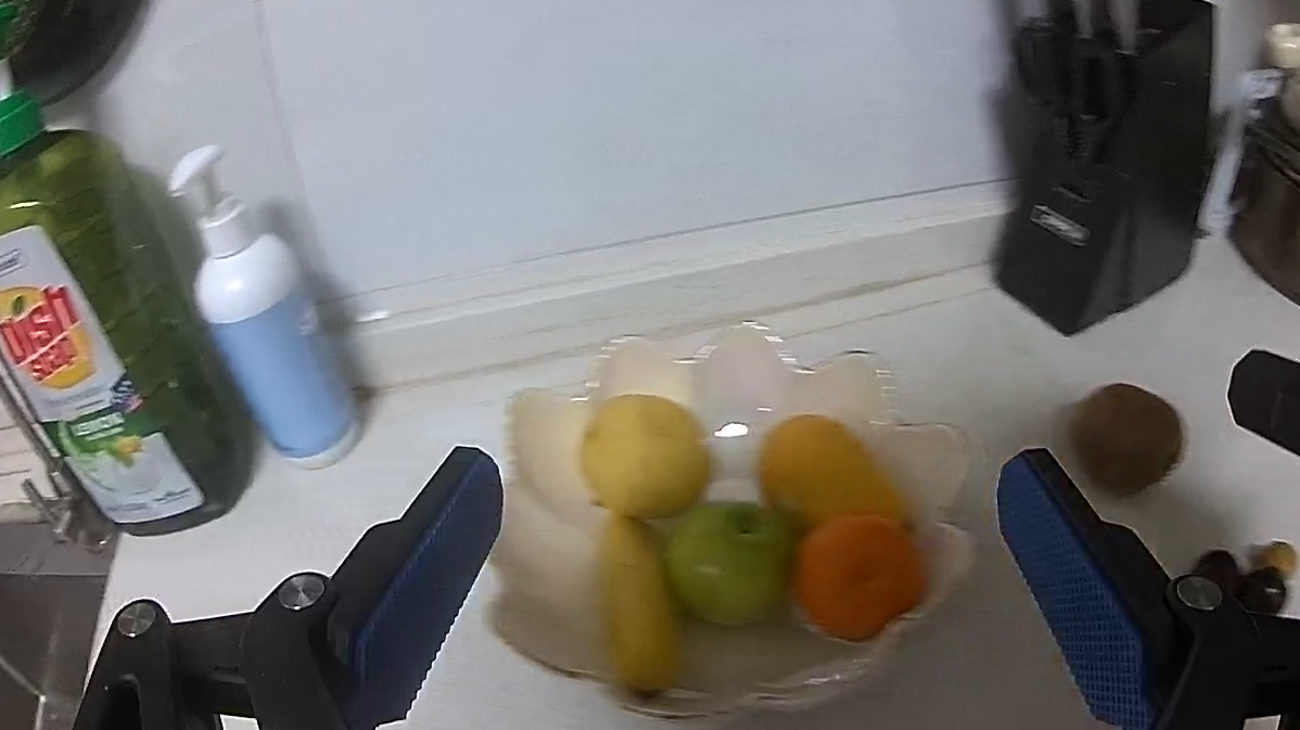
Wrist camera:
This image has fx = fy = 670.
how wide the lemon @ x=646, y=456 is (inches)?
~2.2 inches.

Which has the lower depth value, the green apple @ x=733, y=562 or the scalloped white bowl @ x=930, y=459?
The green apple.

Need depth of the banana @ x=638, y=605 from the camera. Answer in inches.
~8.8 inches.

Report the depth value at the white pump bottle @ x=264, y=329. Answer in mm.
~260 millimeters.

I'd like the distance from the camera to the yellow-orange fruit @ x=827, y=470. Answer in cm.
~26.8 centimeters.

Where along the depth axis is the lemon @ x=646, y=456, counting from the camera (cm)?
~26.3 centimeters.

